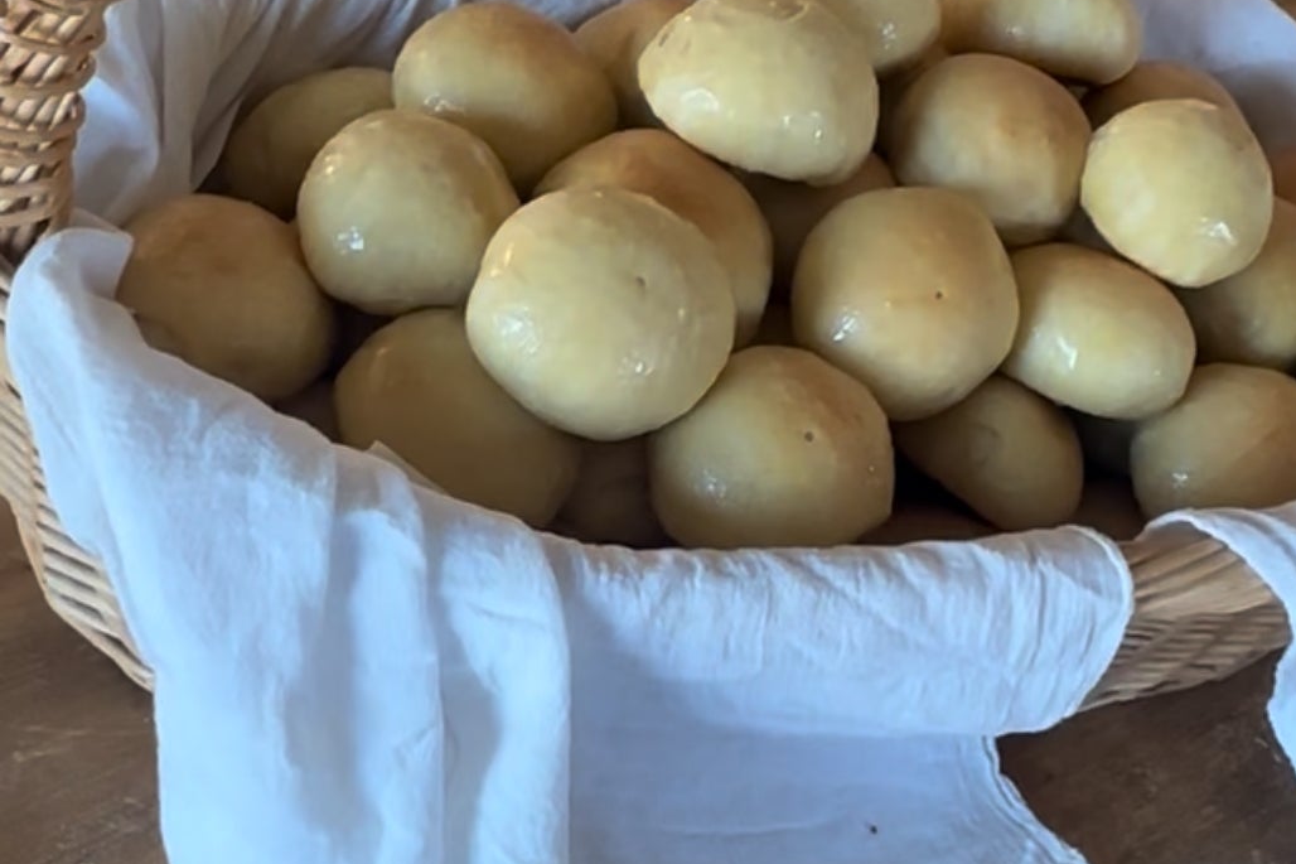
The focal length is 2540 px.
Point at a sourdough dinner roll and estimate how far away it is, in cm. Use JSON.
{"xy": [601, 312], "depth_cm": 65.8}
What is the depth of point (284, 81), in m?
0.789
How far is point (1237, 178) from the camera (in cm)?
76.2
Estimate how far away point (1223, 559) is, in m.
0.690
